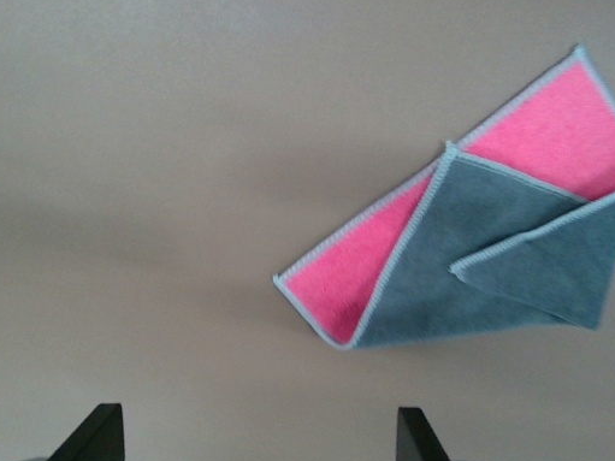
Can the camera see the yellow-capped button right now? No.
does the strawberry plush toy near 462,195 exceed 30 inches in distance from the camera The camera can't see the strawberry plush toy from here.
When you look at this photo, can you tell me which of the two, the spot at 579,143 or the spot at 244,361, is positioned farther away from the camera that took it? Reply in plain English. The spot at 244,361 is the farther one.
